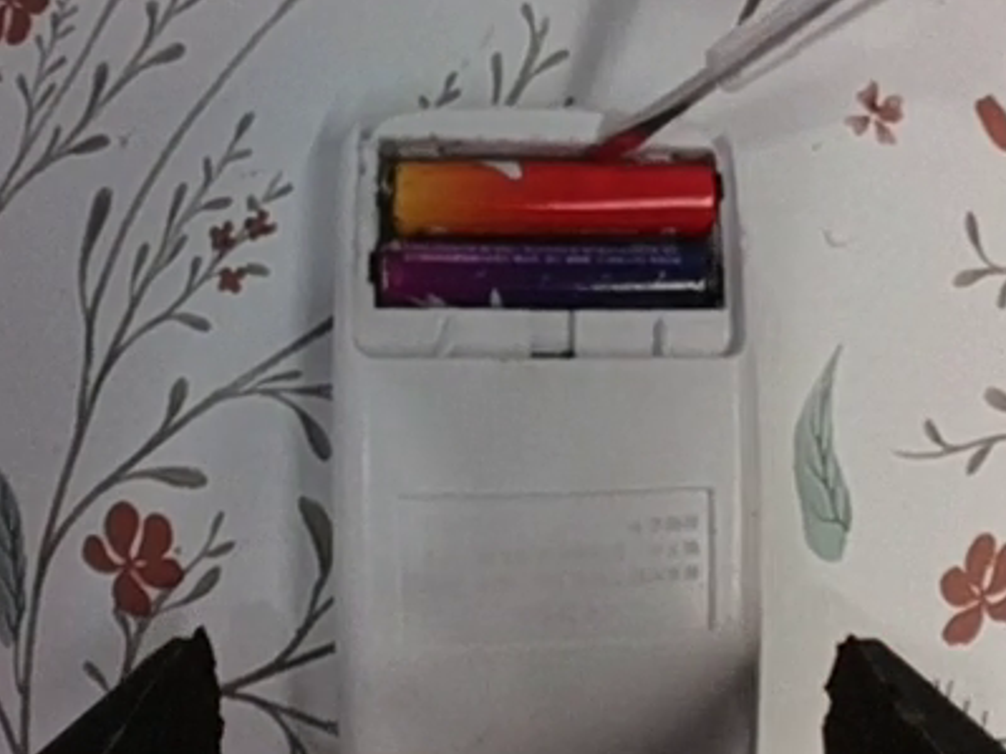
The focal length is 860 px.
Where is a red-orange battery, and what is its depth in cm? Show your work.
Pixel: (442, 197)
Edges: (389, 197), (717, 197)
Span in the image = 717 - 389 = 328 px
True span ≈ 4.2 cm
Distance = focal length · true span / span in the image = 860 · 4.2 / 328 = 11.0 cm
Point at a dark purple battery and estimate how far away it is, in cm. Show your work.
Pixel: (414, 273)
Edges: (374, 276), (717, 276)
Span in the image = 717 - 374 = 343 px
True span ≈ 4.4 cm
Distance = focal length · true span / span in the image = 860 · 4.4 / 343 = 11.0 cm
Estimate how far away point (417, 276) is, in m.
0.105
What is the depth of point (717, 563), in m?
0.099
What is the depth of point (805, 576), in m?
0.118
